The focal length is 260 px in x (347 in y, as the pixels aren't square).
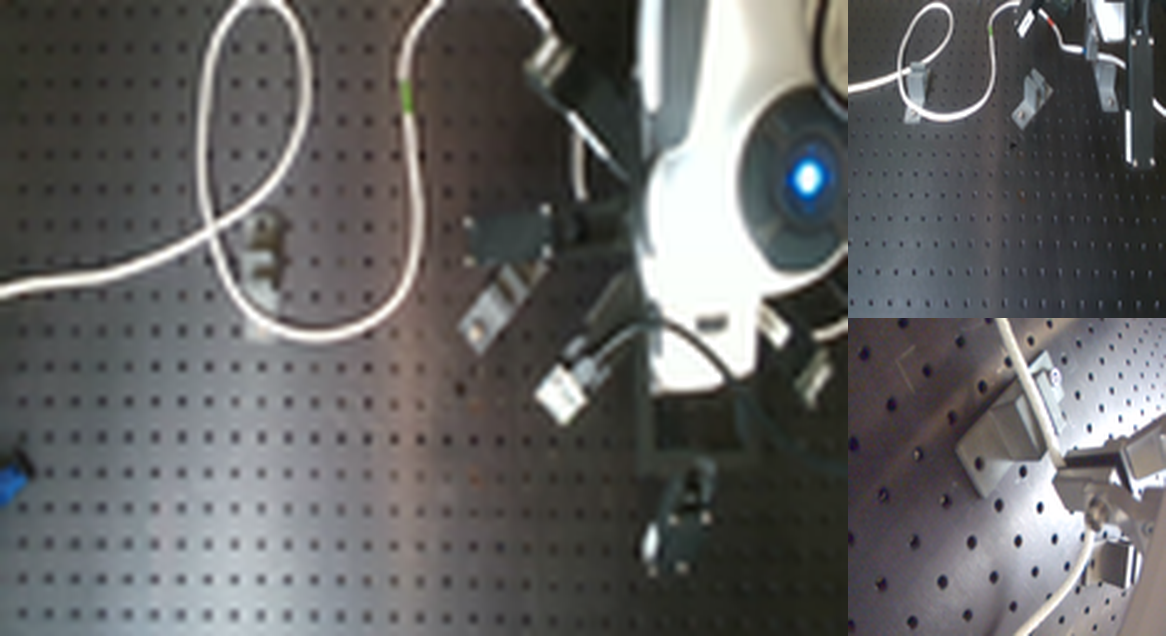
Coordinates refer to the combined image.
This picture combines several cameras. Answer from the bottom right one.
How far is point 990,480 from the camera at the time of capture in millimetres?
152

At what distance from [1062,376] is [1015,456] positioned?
0.071 meters

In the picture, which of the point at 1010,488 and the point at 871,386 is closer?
the point at 871,386

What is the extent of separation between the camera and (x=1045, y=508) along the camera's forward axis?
0.186m

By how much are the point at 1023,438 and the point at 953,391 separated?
0.143ft

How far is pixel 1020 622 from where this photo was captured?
0.177 metres

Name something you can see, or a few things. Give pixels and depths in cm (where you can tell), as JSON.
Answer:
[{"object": "grey fixture", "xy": [1000, 428], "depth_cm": 15.3}, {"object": "cable", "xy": [1035, 398]}]

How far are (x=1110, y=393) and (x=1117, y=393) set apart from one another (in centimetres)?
1.1

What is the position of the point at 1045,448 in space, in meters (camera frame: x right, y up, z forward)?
(0.020, 0.013, 0.143)

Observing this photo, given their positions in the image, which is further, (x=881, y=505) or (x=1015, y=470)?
(x=1015, y=470)

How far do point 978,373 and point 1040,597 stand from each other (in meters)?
0.126

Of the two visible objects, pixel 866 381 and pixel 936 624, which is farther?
pixel 936 624

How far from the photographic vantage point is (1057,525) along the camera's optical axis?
0.194 metres

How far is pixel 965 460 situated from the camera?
14.3cm

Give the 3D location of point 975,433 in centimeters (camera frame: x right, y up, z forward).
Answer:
(-1.9, 1.9, 14.6)

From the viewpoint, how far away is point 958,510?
0.146 meters

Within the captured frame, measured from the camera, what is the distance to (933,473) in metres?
0.136

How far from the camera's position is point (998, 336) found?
156mm
